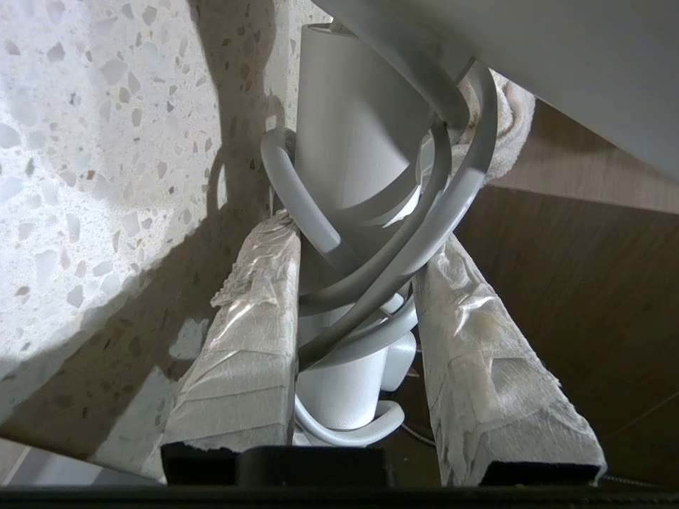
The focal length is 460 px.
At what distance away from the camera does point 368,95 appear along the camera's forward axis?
0.354ft

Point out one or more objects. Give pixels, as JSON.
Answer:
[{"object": "speckled table", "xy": [2, 176]}]

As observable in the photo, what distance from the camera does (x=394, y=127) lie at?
0.111 meters

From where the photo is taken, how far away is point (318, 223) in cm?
11.7

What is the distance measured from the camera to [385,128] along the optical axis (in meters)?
0.111

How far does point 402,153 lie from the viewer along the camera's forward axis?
0.115 m
